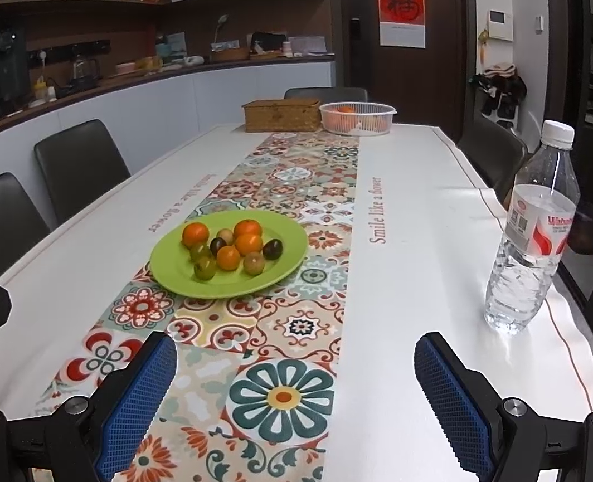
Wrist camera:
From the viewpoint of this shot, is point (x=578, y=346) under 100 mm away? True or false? false
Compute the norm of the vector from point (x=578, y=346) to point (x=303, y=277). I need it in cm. 35.4 cm
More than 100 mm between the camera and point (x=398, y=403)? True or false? true
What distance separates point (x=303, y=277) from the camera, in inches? 17.0 in
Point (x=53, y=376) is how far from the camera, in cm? 28.7 cm
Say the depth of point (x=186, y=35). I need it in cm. 209.6 cm
